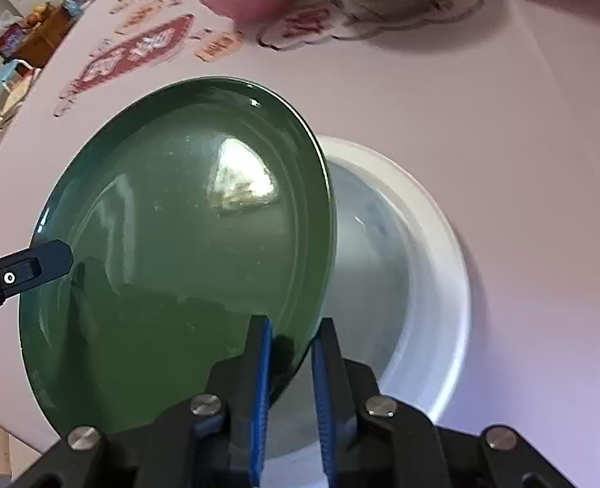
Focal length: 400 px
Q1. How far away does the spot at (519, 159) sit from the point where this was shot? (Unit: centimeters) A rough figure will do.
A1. Seen from the camera, the spot at (519, 159) lies at a depth of 21 centimeters.

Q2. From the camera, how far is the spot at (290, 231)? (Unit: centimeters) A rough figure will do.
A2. From the viewpoint of this photo, the spot at (290, 231) is 13 centimeters away.

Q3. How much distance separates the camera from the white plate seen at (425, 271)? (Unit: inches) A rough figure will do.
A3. The z-distance from the camera to the white plate seen at (425, 271) is 8 inches.

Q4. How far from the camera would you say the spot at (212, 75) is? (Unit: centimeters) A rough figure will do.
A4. The distance from the camera to the spot at (212, 75) is 35 centimeters.

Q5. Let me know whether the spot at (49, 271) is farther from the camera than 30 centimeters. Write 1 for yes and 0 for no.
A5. 0

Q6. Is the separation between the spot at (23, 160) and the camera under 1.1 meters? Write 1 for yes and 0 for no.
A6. 1

